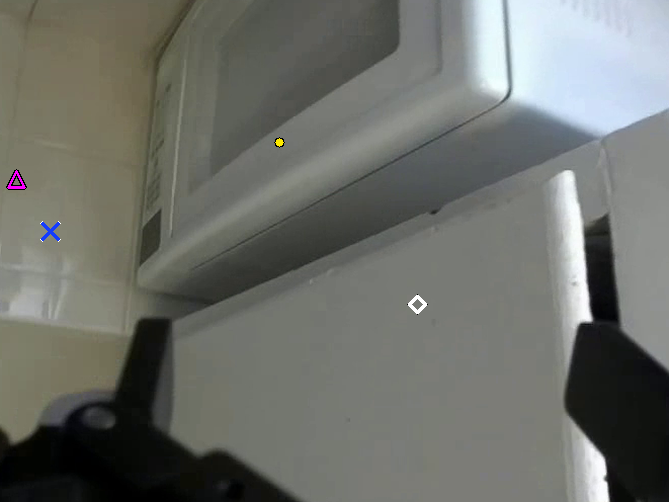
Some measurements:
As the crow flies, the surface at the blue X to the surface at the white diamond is 0.558 metres.
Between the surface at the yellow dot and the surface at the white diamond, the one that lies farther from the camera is the surface at the yellow dot.
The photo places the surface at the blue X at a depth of 0.801 metres.
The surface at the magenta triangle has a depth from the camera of 0.795 metres.
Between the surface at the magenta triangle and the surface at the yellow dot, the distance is 0.392 metres.
